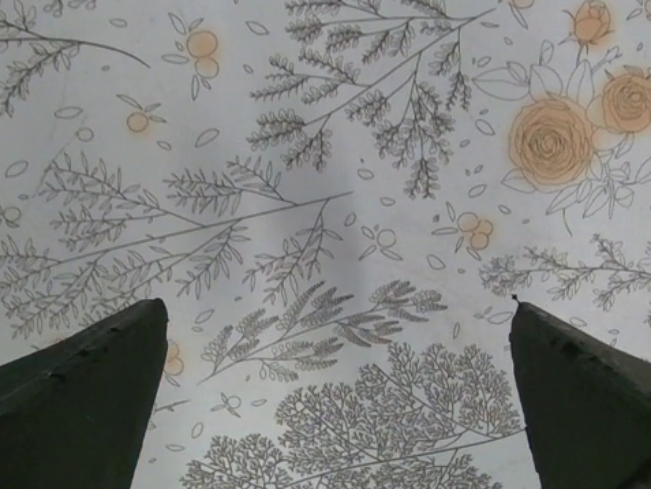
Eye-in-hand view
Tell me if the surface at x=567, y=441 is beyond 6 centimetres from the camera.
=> Yes.
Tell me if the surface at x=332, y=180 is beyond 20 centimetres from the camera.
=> Yes.
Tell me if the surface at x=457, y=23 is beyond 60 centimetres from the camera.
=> No.
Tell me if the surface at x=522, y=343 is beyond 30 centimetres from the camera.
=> No.
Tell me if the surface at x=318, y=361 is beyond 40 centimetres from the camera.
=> No.
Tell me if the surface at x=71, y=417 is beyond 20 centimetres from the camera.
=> No.
